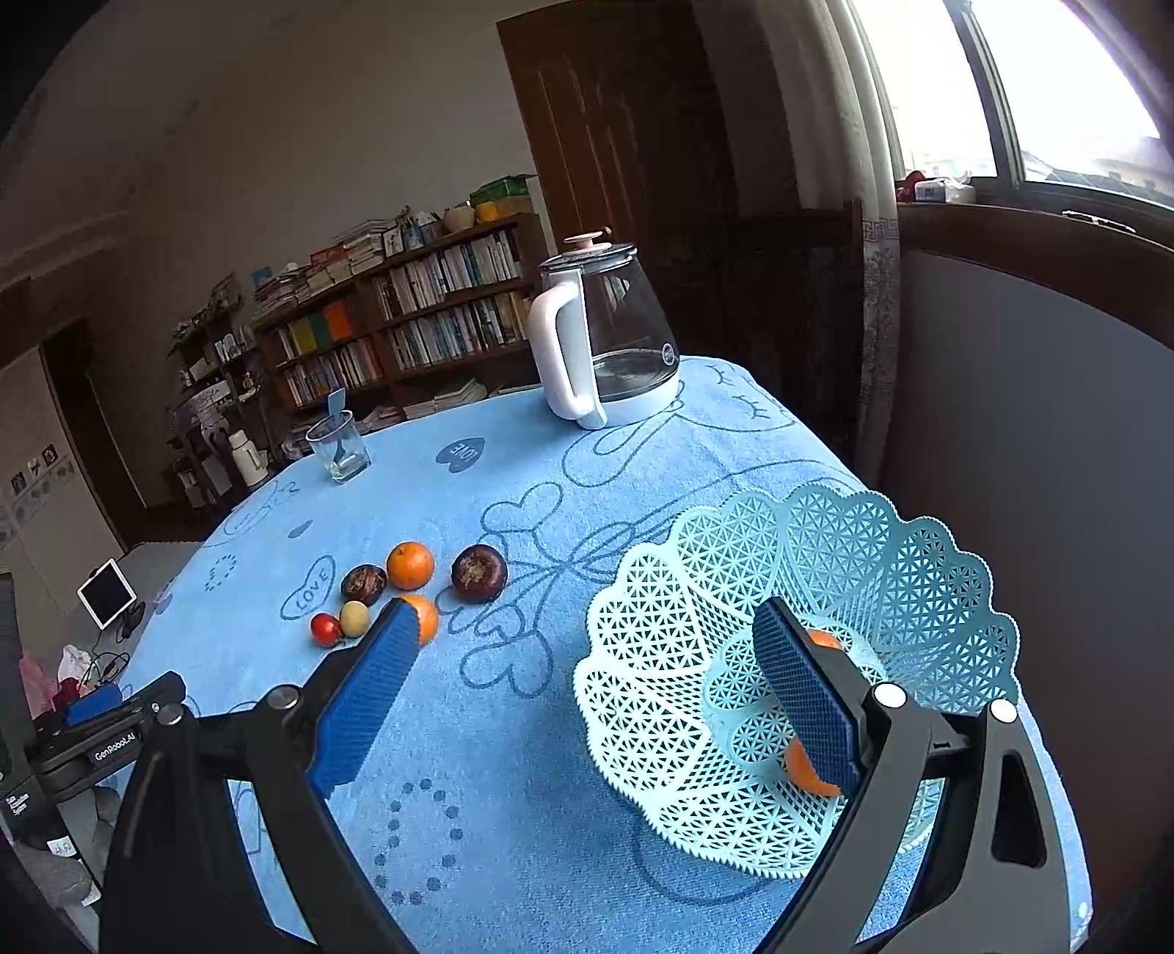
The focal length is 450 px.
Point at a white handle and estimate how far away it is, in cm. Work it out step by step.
Pixel: (564, 402)
Edge pixels: (551, 287), (567, 419)
Size in the image = sqrt((567 - 551)^2 + (419 - 287)^2) = 133 px
Physical size: about 13.2 cm
Distance from the camera = focal length * physical size / size in the image = 450 * 13.2 / 133 = 44.7 cm
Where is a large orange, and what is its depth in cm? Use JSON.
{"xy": [409, 564], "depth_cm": 33.0}
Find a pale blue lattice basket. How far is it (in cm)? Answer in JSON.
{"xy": [687, 723], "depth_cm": 19.9}
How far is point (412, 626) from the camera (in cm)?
11.1
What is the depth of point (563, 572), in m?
0.32
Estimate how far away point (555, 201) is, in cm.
163.7
